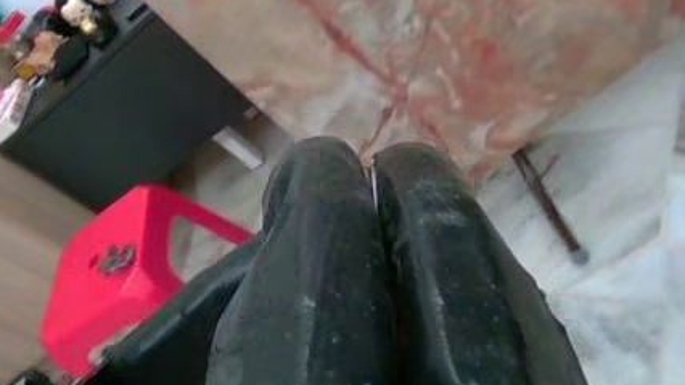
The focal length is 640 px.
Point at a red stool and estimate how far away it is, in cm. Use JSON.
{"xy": [114, 271], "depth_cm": 108.8}
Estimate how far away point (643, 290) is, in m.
0.916
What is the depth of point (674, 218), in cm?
94.8
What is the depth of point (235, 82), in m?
0.837
